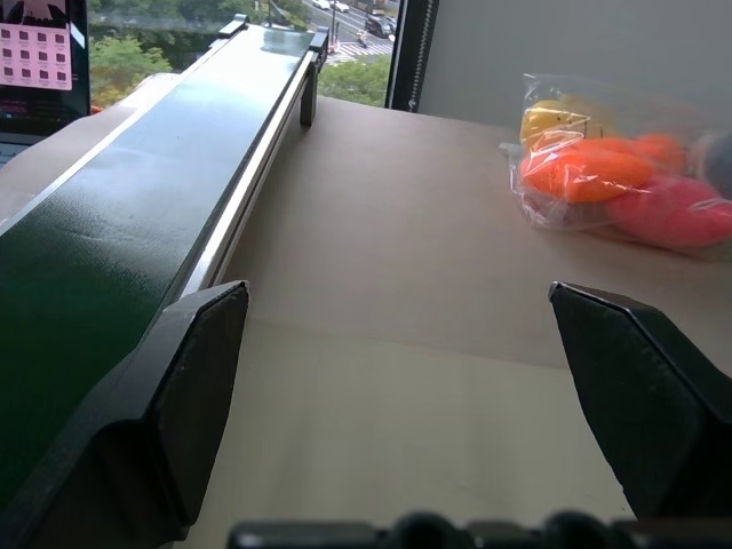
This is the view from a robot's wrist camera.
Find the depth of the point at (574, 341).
9.4 cm
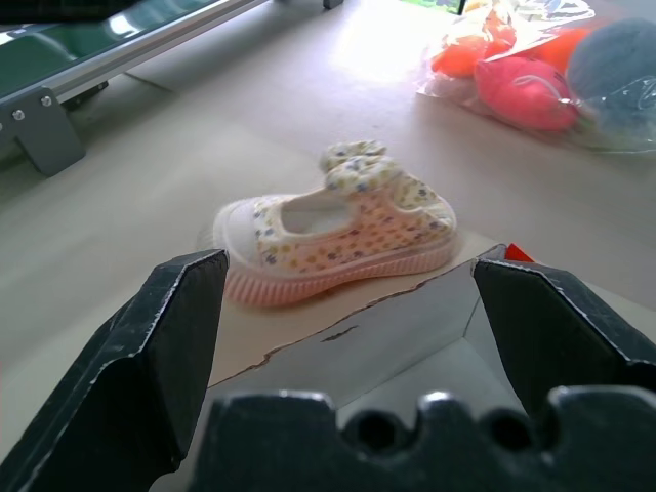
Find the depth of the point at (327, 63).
45.5 cm
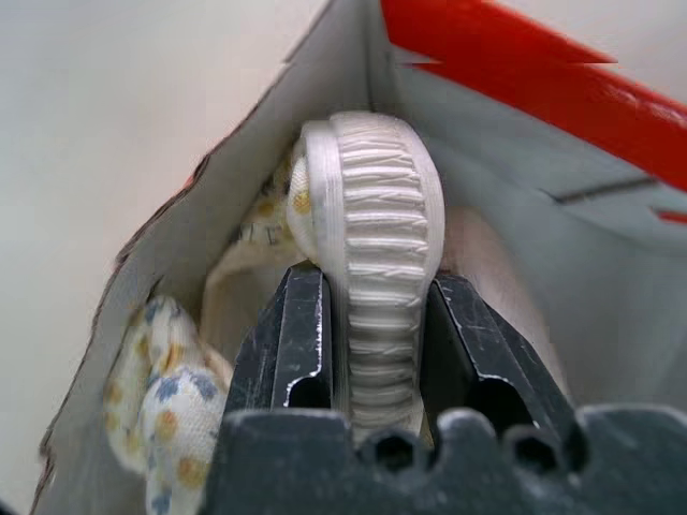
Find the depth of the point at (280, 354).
6.4 cm
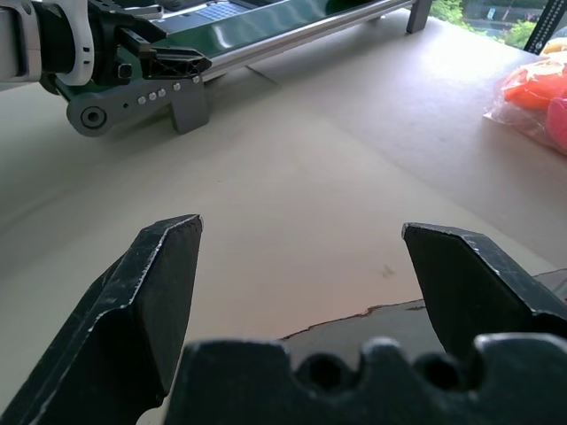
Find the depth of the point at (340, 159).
35.3 cm
